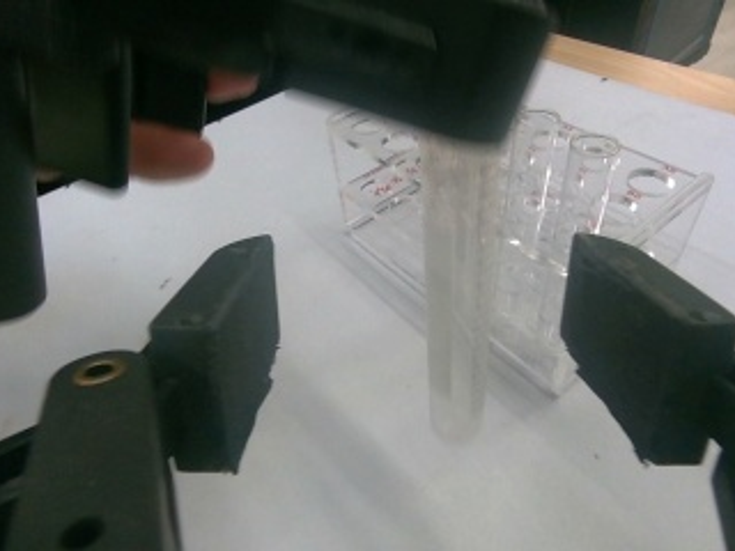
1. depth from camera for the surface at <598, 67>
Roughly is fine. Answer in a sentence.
Its depth is about 18 inches.
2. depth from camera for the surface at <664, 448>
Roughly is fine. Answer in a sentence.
Its depth is about 3 inches.
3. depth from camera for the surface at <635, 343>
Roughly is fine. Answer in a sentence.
Its depth is about 3 inches.
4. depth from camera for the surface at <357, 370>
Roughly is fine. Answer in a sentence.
Its depth is about 9 inches.
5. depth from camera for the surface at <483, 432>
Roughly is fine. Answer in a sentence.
Its depth is about 8 inches.
